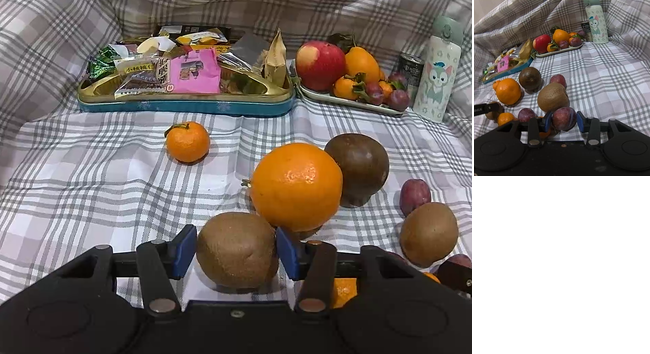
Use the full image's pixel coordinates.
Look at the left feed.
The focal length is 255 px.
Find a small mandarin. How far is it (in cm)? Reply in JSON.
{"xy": [188, 142], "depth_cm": 23.9}
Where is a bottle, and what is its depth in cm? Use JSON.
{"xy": [438, 75], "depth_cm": 30.8}
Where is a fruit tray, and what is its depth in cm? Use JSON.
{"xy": [352, 103], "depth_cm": 33.9}
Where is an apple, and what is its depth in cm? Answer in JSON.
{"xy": [320, 65], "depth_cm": 32.4}
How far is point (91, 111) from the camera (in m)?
0.295
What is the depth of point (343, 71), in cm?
33.5
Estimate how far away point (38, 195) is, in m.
0.208
